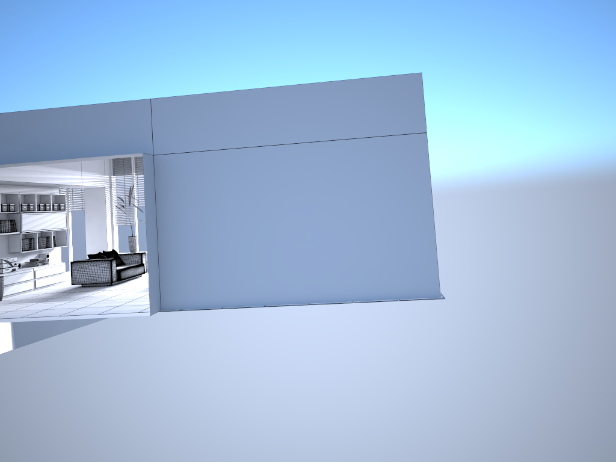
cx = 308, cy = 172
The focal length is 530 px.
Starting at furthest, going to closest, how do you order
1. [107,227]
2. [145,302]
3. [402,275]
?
[107,227] > [145,302] > [402,275]

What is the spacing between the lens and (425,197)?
23.5 feet

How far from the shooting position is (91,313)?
7.66 meters

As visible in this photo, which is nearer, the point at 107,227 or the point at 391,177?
the point at 391,177

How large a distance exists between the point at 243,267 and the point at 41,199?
280 inches

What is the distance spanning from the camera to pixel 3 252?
10.9 m

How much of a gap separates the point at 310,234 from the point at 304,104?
5.99 feet

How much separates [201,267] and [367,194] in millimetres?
2563

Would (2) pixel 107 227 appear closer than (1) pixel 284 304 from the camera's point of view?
No

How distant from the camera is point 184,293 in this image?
24.6 ft

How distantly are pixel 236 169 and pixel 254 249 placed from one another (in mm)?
1154

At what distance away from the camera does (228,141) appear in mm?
7560

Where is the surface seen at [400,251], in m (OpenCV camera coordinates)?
(1.26, 1.07, 7.17)

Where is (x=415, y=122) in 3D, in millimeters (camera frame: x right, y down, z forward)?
(1476, -678, 7246)

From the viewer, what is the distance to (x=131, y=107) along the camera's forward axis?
7776 millimetres

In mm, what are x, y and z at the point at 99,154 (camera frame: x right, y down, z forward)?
(-3066, -252, 7798)

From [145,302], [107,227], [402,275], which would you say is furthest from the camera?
[107,227]

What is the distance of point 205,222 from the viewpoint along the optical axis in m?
7.53

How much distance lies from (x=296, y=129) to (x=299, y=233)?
4.80ft

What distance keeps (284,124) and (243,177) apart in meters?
0.95

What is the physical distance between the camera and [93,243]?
14.0 meters

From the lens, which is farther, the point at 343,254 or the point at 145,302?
the point at 145,302

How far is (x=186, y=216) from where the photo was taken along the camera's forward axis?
7.57m
